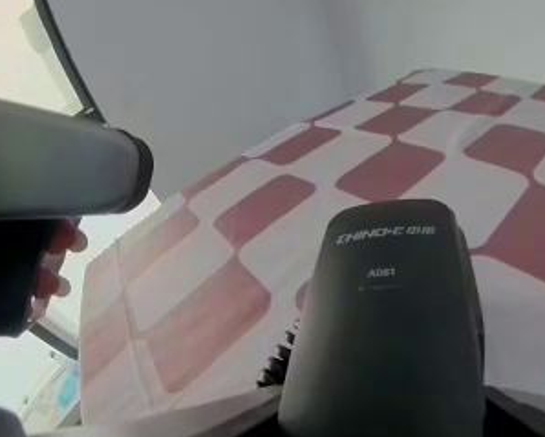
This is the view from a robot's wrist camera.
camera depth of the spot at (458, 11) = 671 mm.
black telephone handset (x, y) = (384, 311)
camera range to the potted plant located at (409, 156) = No potted plant in view.
